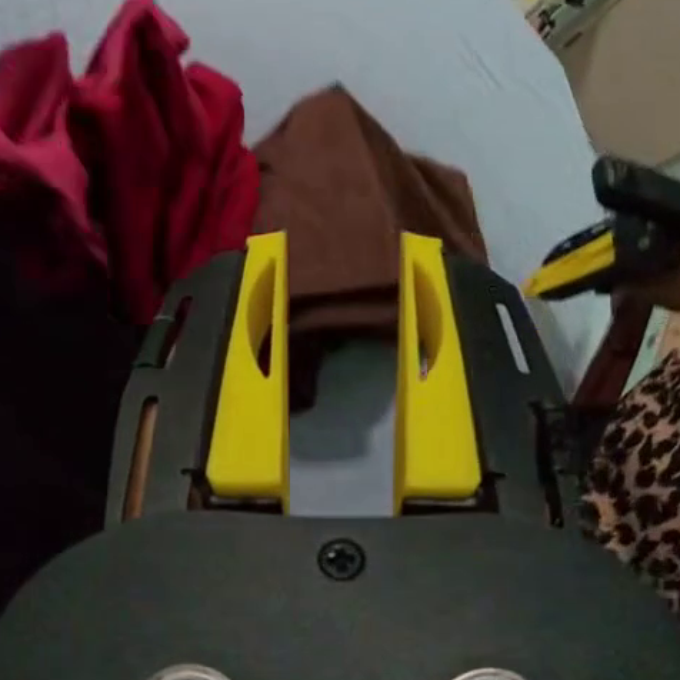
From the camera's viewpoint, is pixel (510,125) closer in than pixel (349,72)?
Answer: no
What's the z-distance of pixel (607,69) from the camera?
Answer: roughly 1831 mm
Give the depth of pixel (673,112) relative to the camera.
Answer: roughly 1702 mm
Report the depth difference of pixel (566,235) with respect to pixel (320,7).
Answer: roughly 119 mm
